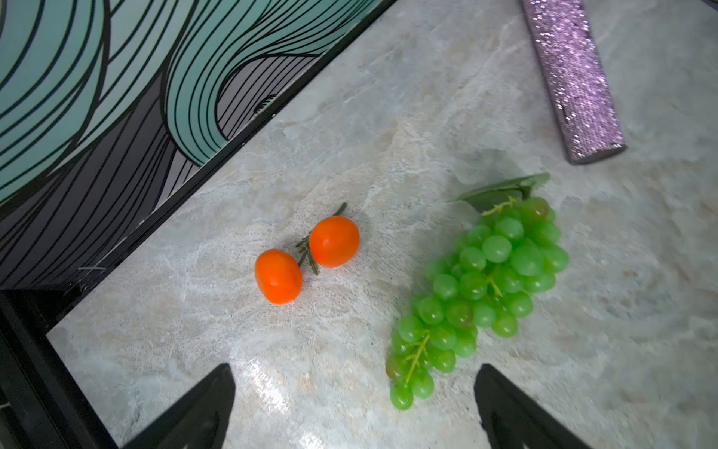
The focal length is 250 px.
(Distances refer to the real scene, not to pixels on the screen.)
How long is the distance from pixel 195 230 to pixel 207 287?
0.053 m

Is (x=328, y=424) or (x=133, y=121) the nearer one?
(x=328, y=424)

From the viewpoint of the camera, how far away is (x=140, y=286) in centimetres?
23.2

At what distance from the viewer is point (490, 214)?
7.59 inches

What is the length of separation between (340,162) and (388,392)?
0.649 ft

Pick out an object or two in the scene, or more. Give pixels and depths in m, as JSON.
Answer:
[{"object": "sparkly tube", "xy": [574, 78], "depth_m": 0.227}]

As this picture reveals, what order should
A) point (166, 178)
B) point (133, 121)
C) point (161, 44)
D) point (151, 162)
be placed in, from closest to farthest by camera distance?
point (161, 44) → point (133, 121) → point (151, 162) → point (166, 178)

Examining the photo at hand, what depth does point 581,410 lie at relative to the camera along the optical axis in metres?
0.200

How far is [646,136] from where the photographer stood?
24.8cm

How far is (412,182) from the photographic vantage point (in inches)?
9.65

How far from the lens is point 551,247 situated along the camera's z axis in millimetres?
166

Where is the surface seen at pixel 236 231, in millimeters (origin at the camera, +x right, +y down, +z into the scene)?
(-112, 1, 240)

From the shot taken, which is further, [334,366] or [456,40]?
[456,40]

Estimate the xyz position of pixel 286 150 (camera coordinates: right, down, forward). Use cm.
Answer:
(-6.9, -7.6, 25.7)

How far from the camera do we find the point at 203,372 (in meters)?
0.215

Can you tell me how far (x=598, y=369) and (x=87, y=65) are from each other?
0.448 meters

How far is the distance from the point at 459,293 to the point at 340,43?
344 millimetres

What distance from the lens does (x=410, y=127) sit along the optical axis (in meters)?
0.258
